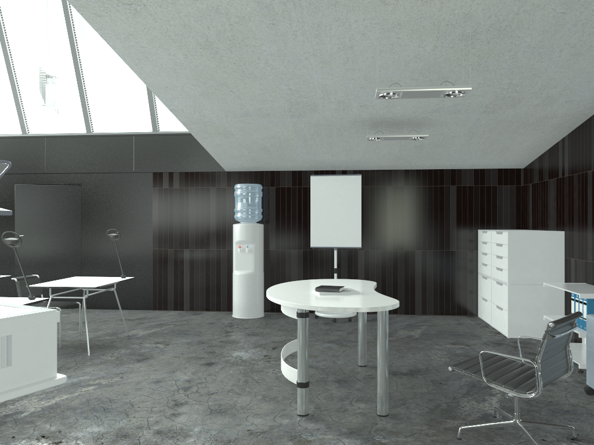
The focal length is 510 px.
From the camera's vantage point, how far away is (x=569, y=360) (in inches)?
118

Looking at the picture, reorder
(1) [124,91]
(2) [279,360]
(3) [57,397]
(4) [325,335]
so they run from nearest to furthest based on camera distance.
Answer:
(3) [57,397], (2) [279,360], (4) [325,335], (1) [124,91]

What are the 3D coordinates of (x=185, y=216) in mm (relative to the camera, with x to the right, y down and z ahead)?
(-1583, -86, 7295)

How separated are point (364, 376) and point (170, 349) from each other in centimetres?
202

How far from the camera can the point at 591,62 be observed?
12.7ft

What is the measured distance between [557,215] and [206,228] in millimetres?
4452

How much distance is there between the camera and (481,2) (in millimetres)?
3147

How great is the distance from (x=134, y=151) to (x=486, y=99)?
4896 mm

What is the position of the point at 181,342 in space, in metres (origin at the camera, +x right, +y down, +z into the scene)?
(-1.21, 1.26, 5.42)

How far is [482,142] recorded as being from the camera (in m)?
5.80

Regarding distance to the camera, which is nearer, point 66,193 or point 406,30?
point 406,30

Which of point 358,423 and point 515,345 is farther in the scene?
point 515,345

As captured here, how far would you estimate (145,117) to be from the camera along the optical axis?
24.0 feet

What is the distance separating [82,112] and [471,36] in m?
5.78

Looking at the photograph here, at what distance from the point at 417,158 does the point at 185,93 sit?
10.4 ft

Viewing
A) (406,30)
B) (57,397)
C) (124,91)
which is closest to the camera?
(406,30)

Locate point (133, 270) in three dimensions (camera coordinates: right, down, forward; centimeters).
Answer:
(-235, 70, 739)

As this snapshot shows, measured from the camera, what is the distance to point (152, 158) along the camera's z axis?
24.1 ft

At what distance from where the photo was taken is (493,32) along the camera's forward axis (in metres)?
3.48

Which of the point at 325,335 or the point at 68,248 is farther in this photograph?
the point at 68,248

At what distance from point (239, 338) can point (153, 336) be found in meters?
0.97

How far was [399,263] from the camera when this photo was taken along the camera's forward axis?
276 inches

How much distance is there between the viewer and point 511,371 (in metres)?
3.03
